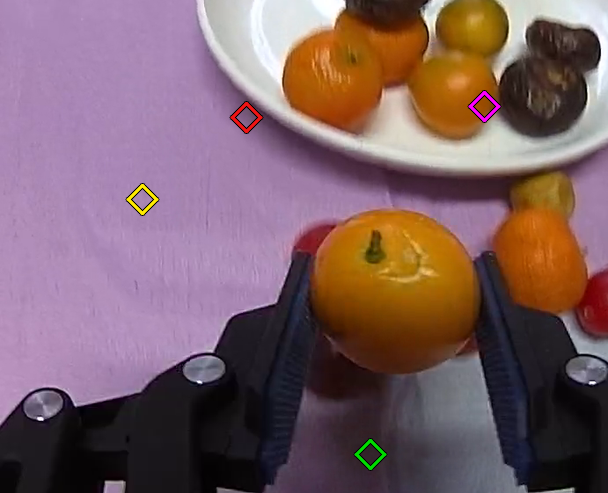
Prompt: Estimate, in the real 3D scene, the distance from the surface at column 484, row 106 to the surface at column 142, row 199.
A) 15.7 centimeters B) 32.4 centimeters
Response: A

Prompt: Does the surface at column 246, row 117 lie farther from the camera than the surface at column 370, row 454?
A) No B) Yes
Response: B

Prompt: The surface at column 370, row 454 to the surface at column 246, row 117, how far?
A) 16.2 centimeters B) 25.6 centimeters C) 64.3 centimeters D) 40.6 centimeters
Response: A

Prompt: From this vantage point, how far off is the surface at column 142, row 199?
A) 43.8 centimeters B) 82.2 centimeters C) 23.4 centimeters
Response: C

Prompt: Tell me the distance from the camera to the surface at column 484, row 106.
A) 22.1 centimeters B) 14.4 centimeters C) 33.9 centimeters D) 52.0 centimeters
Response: A

